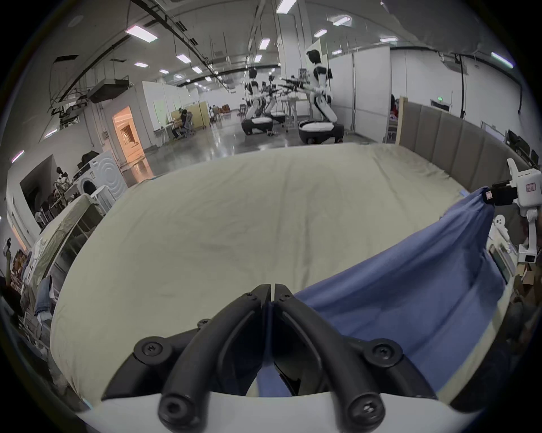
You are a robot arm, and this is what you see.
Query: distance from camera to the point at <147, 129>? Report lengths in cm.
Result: It's roughly 468.1 centimeters from the lens.
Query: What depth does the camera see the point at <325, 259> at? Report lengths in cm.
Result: The depth is 29.0 centimeters.
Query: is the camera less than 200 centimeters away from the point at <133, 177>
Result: No
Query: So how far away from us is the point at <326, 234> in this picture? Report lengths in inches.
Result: 13.3 inches from the camera.
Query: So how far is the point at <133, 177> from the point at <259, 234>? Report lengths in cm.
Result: Estimated: 420.7 centimeters.
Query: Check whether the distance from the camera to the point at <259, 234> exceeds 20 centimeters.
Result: Yes
